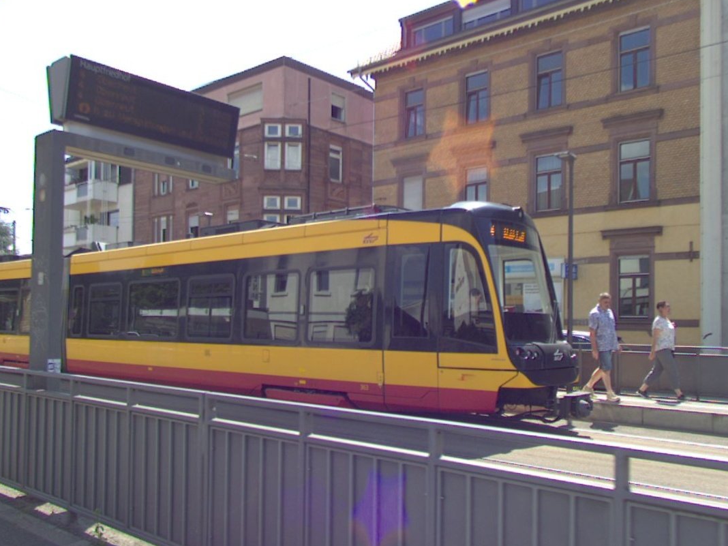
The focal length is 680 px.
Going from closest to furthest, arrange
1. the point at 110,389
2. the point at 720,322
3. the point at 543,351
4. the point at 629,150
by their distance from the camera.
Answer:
1. the point at 543,351
2. the point at 110,389
3. the point at 720,322
4. the point at 629,150

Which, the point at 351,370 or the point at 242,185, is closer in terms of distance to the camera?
the point at 351,370

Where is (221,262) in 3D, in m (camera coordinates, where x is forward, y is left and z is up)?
(13.30, 2.81, 0.20)

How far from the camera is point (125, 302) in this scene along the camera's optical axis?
49.5ft

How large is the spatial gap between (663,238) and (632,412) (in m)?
13.0

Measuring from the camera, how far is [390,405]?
405 inches

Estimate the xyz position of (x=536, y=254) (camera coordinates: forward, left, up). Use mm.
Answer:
(11411, -2865, 293)

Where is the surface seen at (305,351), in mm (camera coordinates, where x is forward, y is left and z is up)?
(11433, 991, -1293)

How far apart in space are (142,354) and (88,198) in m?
31.9

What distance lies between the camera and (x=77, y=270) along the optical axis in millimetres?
16975

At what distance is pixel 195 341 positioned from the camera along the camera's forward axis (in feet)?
44.4

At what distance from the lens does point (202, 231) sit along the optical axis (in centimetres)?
1439

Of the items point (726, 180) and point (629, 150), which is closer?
point (726, 180)

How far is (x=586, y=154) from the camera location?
79.2 ft

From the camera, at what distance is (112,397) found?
1430cm

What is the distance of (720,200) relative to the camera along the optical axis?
69.7 feet

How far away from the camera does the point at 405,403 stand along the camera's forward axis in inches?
399

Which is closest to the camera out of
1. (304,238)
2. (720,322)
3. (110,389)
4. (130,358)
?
(304,238)

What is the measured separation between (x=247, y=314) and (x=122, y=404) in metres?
3.21

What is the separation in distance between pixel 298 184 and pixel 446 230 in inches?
977

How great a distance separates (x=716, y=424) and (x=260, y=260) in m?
7.94

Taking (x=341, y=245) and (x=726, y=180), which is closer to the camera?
(x=341, y=245)

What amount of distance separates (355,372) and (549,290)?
3.39 metres
